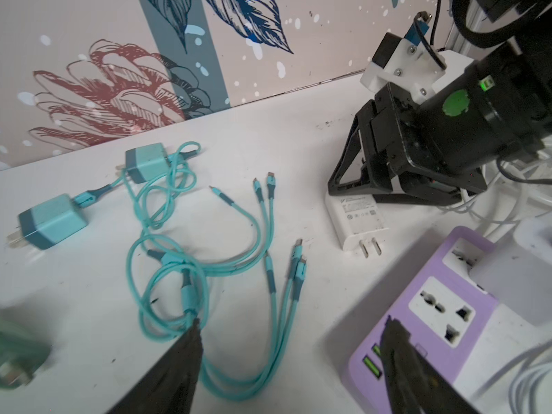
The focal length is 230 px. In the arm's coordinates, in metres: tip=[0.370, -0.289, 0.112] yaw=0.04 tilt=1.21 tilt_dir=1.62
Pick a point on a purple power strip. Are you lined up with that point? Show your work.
Purple power strip: at (447, 355)
Where the gripper would land if lowered vertically: (291, 378)
Error right in the picture: about 0.099 m
Error up in the picture: about 0.005 m
Picture right, in the arm's axes = (cos(yaw), sin(yaw)) = (cos(0.04), sin(0.04)) = (0.999, 0.040)
Picture up, in the arm's axes = (-sin(yaw), cos(yaw)) = (-0.040, 0.999)
Move = error right * picture right + error up * picture up = 0.099 * (0.999, 0.040) + 0.005 * (-0.040, 0.999) = (0.099, 0.009) m
Goal = tip + move = (0.370, -0.289) + (0.099, 0.009) = (0.469, -0.280) m
Distance to move = sqrt(0.099^2 + 0.009^2) = 0.099 m
Lined up (within 0.02 m)? 0.099 >= 0.02, so no
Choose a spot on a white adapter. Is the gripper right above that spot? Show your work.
White adapter: at (357, 220)
Where the gripper would land if lowered vertically: (291, 378)
Error right in the picture: about 0.065 m
Error up in the picture: about 0.110 m
Picture right, in the arm's axes = (cos(yaw), sin(yaw)) = (cos(0.04), sin(0.04)) = (0.999, 0.040)
Picture up, in the arm's axes = (-sin(yaw), cos(yaw)) = (-0.040, 0.999)
Move = error right * picture right + error up * picture up = 0.065 * (0.999, 0.040) + 0.110 * (-0.040, 0.999) = (0.061, 0.112) m
Goal = tip + move = (0.370, -0.289) + (0.061, 0.112) = (0.431, -0.177) m
Distance to move = sqrt(0.061^2 + 0.112^2) = 0.128 m
Lined up (within 0.02 m)? 0.128 >= 0.02, so no
